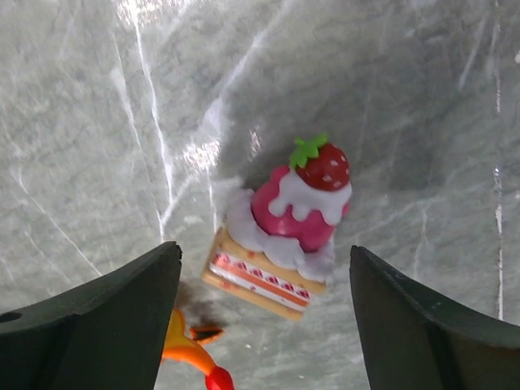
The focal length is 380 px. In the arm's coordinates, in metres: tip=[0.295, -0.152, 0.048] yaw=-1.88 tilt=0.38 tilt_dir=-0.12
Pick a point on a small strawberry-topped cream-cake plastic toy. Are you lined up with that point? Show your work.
Small strawberry-topped cream-cake plastic toy: pixel (271, 257)
Spot straight below the gripper: (264, 252)
Offset right in the image ≈ 0.003 m
Offset up in the image ≈ -0.002 m
Image right, in the arm's axes = (cos(yaw), sin(yaw)) = (cos(-1.88), sin(-1.88)) = (-0.304, -0.953)
Image up, in the arm's axes = (-sin(yaw), cos(yaw)) = (0.953, -0.304)
Move = offset right · image right + offset up · image up = 0.003 · (-0.304, -0.953) + (-0.002) · (0.953, -0.304) = (-0.003, -0.002) m
New position = tip + move = (0.295, -0.152) + (-0.003, -0.002) = (0.292, -0.154) m
Distance to move = √((-0.003)² + (-0.002)²) = 0.004 m
Lined up (within 0.02 m)? 0.004 < 0.02, so yes
